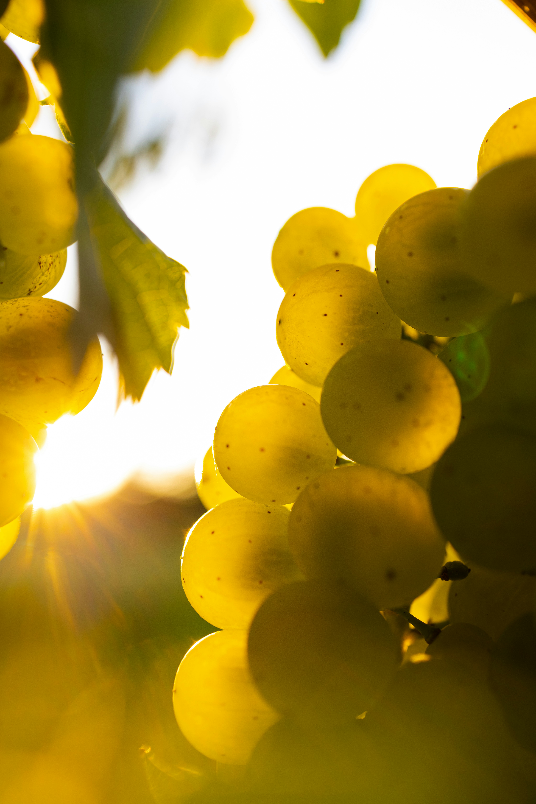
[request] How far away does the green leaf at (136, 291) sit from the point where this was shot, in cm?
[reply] 7.9 centimeters.
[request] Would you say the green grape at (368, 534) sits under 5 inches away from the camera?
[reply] Yes.
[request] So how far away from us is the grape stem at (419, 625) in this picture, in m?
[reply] 0.065 meters.
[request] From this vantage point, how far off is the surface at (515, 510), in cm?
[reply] 5.4 centimeters.
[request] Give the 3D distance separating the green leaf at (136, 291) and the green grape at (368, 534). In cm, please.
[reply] 4.4 centimeters.
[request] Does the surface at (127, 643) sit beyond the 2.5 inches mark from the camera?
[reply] Yes.
